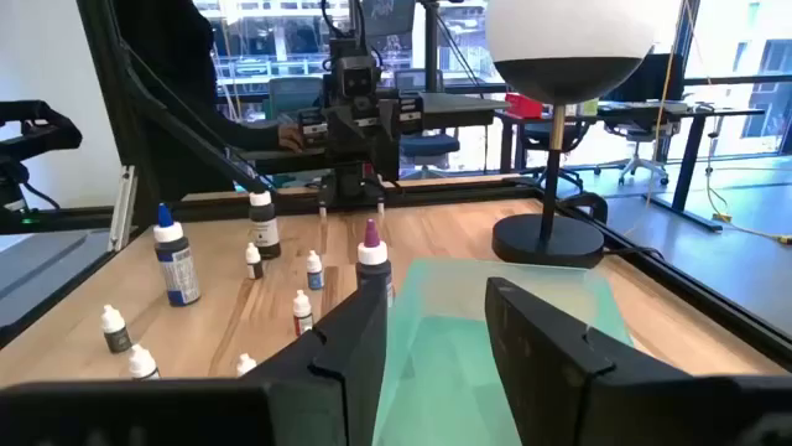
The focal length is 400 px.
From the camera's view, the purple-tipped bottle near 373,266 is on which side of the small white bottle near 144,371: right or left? Right.
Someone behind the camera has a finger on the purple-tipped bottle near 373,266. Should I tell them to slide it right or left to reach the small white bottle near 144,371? Left.
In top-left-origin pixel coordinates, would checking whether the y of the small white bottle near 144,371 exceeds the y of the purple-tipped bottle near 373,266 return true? Yes.
